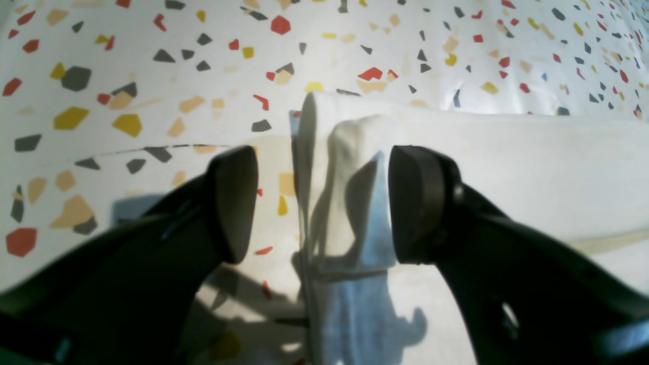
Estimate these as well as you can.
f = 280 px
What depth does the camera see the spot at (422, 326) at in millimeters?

135 millimeters.

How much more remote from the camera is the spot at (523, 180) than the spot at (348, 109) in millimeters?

38 millimeters.

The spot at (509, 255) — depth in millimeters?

60 millimeters.

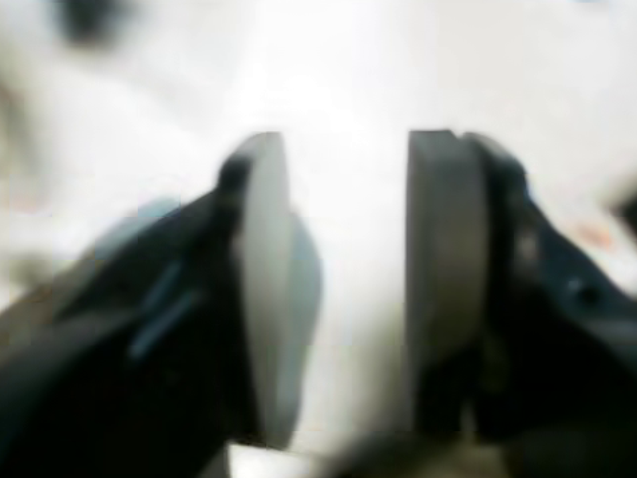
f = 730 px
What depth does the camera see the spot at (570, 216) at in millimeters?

232 millimeters.

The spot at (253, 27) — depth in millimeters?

218 millimeters.

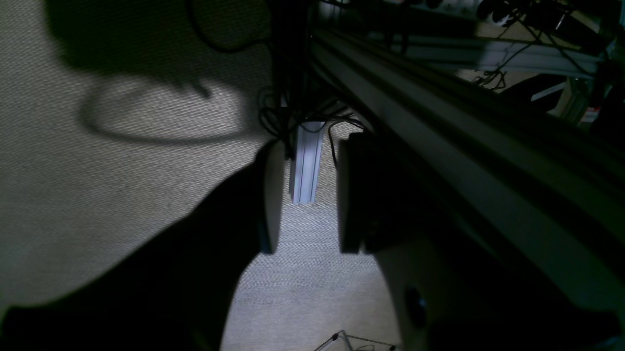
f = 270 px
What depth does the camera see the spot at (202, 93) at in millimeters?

481 millimeters.

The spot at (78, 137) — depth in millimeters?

484 millimeters.

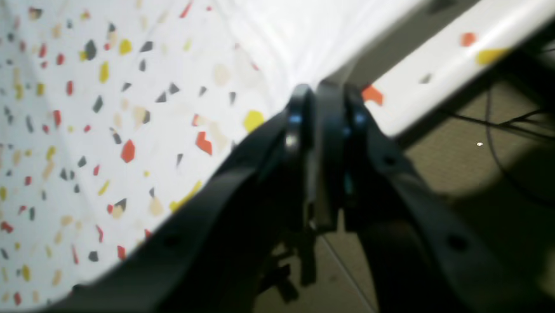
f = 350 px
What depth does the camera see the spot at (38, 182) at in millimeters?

289 millimeters.

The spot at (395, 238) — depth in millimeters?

76 millimeters.

